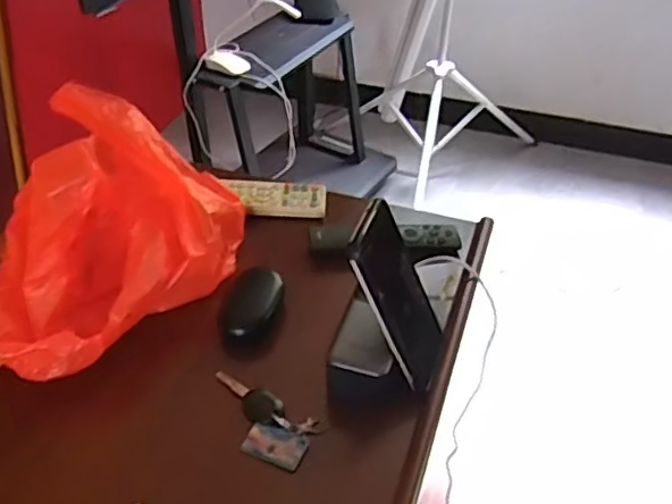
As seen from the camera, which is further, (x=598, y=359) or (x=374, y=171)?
(x=374, y=171)

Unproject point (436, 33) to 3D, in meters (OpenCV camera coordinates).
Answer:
(0.308, -0.673, 2.137)

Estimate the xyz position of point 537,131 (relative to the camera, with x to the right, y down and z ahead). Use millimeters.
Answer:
(695, -418, 2422)

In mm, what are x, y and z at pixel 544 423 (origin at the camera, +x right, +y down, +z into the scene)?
(535, 443, 1804)

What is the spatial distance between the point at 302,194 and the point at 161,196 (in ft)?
0.576

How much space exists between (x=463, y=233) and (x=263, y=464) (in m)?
0.358

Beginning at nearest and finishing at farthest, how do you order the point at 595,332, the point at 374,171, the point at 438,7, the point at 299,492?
the point at 299,492
the point at 595,332
the point at 438,7
the point at 374,171

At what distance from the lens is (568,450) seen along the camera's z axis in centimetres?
178.4

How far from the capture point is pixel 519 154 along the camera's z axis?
2.500 meters

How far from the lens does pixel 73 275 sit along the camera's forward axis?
0.643 metres

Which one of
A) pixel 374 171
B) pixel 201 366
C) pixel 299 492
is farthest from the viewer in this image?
pixel 374 171

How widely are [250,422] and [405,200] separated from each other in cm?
185.1

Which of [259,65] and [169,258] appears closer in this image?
[169,258]

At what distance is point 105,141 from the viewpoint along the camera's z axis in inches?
26.82

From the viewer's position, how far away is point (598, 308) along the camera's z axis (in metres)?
1.893

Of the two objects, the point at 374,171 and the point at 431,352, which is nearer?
the point at 431,352

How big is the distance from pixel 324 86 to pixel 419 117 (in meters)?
0.408

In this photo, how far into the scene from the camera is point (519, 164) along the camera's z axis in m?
2.506

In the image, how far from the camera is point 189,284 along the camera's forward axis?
65.6 cm

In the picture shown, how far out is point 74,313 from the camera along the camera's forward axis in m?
0.631

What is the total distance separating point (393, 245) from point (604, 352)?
144.6 cm

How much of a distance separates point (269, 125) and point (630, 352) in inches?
48.00

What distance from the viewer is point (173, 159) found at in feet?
2.362
